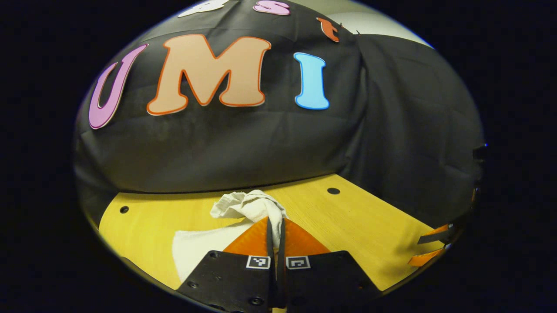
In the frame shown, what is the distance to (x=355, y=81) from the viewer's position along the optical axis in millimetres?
532

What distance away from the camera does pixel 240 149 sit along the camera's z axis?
0.38 metres

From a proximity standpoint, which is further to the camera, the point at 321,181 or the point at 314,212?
the point at 321,181

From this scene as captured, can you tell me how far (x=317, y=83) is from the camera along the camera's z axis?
439 mm

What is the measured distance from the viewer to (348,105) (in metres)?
0.55

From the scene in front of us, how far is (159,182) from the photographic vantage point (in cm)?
31.0

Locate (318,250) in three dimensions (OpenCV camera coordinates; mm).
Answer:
(29, 73, 76)

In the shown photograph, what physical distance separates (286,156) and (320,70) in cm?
41.5

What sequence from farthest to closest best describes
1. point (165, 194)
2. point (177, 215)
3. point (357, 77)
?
point (357, 77) > point (165, 194) > point (177, 215)

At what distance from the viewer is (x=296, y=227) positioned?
0.375ft

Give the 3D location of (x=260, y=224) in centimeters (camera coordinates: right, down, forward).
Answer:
(-1.7, 7.0, 12.0)

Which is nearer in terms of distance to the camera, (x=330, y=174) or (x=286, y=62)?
(x=286, y=62)

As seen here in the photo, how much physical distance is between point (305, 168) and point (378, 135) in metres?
0.54

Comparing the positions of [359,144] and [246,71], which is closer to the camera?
[246,71]

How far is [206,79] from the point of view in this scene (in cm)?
25.8

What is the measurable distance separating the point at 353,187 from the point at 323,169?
16.2cm

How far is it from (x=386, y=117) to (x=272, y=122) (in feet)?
2.22

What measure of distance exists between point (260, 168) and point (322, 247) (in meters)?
0.36

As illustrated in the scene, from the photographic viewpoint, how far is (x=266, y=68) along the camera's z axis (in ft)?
1.09

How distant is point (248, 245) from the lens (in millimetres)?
83

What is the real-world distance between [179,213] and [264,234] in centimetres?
36.8

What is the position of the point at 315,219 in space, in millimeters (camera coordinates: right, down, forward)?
(103, 188, 341)

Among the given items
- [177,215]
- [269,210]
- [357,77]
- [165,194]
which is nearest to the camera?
[269,210]
